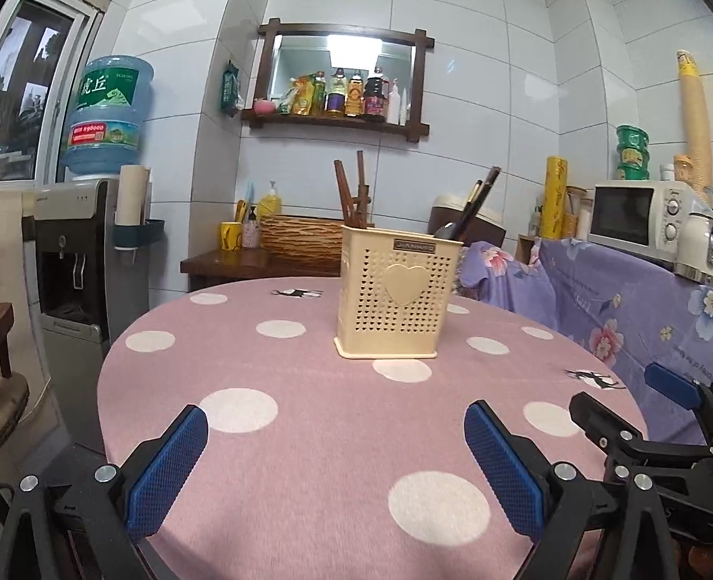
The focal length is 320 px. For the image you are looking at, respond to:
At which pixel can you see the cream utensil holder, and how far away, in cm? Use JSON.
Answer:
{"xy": [398, 298], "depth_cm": 37.5}

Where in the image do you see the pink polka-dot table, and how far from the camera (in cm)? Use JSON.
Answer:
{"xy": [314, 434], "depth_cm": 23.7}

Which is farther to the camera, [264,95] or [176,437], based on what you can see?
[264,95]

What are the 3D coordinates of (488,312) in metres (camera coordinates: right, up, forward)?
(0.300, -0.047, 0.684)

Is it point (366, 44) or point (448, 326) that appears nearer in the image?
point (448, 326)

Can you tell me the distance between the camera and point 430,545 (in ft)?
0.459

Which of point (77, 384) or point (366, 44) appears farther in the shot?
point (366, 44)

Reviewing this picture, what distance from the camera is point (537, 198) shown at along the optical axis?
4.325 ft

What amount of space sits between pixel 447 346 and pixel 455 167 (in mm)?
1073

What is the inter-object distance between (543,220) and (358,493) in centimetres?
132.4

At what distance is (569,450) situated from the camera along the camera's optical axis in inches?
8.89

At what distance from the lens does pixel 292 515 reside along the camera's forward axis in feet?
0.508

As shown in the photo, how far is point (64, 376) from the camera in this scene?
0.706 m

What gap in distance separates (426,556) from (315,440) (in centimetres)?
12.5

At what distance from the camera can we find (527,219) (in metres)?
1.343

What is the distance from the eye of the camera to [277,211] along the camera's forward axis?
1261mm

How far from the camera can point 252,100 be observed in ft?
3.877

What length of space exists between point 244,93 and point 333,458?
4.676 ft

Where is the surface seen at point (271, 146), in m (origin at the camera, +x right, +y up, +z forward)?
(-0.352, 0.618, 1.243)
